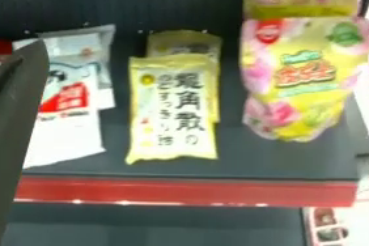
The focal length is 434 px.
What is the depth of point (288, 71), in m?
0.574
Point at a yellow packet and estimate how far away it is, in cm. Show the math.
Pixel: (173, 102)
Endpoints: (131, 110), (207, 106)
Size in the image = sqrt((207 - 131)^2 + (110 - 106)^2) = 76 px
Physical size: about 11.8 cm
Depth = focal length * physical size / size in the image = 434 * 11.8 / 76 = 67.4 cm
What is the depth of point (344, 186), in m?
0.619
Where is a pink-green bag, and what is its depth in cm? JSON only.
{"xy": [297, 71], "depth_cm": 57.4}
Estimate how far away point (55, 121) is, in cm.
65.7
